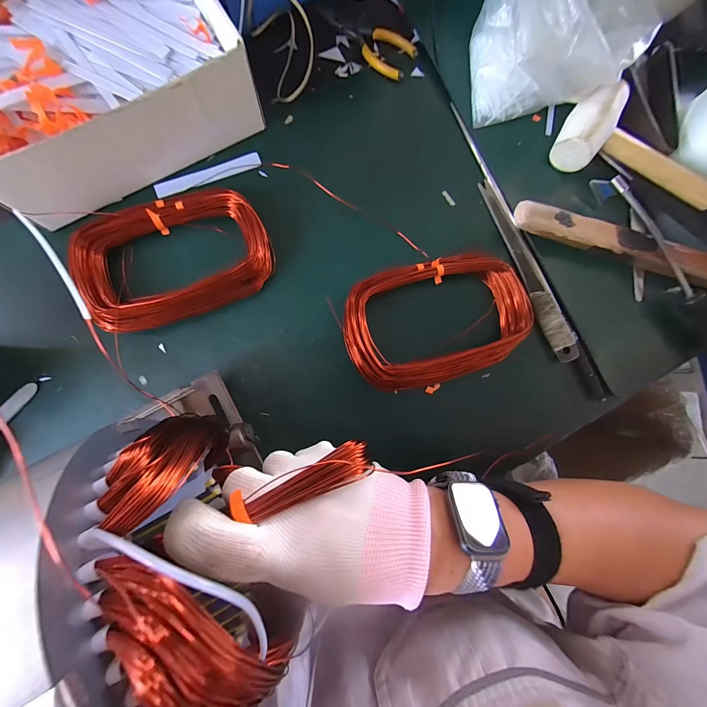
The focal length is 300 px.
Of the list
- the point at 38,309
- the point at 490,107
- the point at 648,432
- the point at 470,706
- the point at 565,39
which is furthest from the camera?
the point at 648,432

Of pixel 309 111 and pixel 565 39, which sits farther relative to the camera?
pixel 309 111

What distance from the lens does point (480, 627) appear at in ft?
0.672

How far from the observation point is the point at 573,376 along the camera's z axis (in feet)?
1.061

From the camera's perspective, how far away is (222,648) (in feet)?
0.372

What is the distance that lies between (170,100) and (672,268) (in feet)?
1.651

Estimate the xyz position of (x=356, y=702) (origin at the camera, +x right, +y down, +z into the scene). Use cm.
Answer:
(0.2, 22.4, 19.1)

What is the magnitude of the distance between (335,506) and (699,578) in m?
0.237

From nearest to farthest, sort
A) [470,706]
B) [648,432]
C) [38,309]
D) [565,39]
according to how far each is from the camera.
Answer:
[470,706], [565,39], [38,309], [648,432]

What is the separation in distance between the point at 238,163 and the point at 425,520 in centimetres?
36.6

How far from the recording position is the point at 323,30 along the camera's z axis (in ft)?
1.102

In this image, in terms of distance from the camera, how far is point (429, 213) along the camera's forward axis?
0.322 meters

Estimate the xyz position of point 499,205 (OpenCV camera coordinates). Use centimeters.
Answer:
(16.0, -16.2, 32.7)

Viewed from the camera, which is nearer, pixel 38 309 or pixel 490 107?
pixel 38 309

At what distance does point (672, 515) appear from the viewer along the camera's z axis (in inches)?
8.56

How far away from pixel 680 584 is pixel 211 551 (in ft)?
0.942

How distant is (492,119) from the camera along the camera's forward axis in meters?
0.328

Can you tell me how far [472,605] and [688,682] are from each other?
111mm

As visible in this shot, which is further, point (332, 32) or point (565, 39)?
point (332, 32)

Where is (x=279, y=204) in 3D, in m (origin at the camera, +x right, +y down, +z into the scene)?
(-0.077, -0.155, 0.310)

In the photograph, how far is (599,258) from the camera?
1.072 ft

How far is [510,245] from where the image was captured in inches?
12.85

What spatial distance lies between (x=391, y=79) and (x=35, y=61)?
1.068ft
